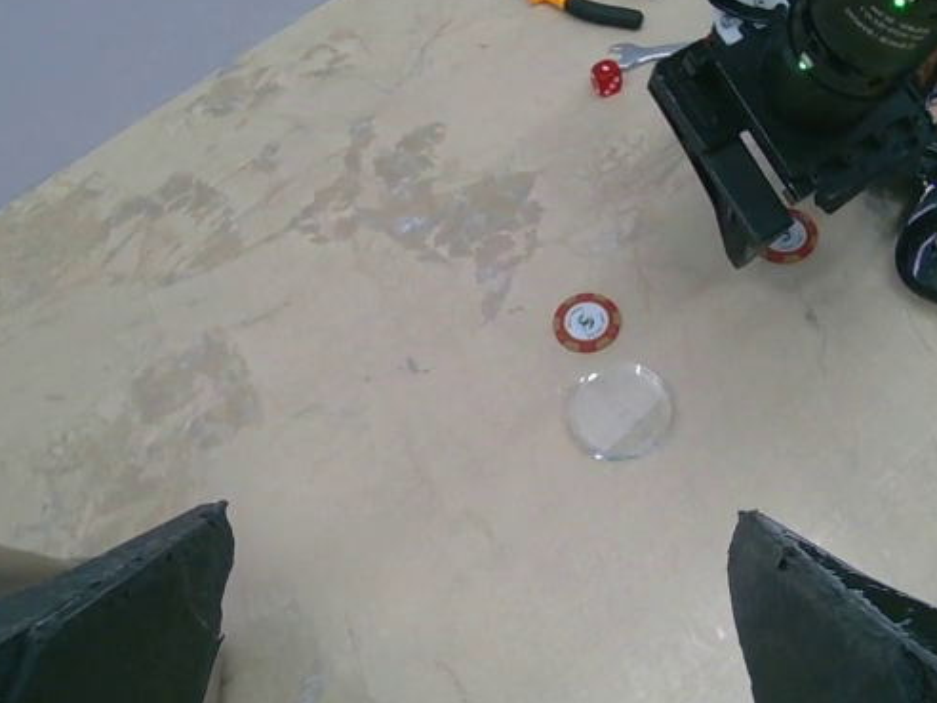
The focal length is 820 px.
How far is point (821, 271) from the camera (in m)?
0.483
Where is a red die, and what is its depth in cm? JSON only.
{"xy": [604, 71], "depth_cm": 56.3}
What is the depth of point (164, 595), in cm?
11.7
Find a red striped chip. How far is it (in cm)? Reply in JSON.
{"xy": [587, 319], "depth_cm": 49.0}
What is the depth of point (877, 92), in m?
0.336
